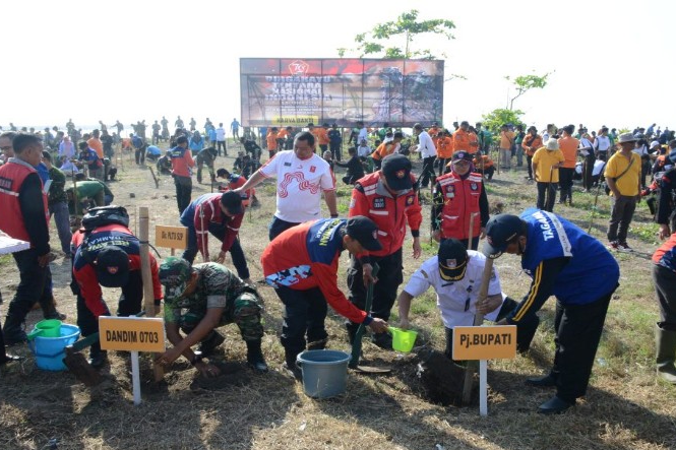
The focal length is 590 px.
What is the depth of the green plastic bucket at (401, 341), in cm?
448.8
